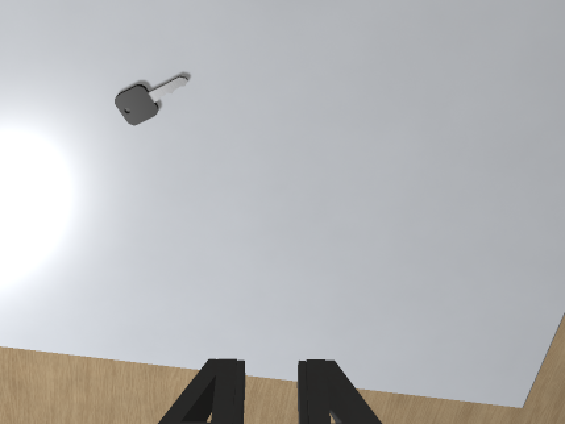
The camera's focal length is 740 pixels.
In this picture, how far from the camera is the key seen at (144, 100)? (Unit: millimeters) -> ~464 mm
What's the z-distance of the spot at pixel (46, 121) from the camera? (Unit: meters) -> ~0.476 m
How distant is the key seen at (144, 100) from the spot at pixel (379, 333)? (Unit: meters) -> ~0.251 m
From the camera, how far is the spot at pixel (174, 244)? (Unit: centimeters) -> ~52.6 cm
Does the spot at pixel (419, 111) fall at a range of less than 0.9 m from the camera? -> yes
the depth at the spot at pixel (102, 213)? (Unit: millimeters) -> ~513 mm
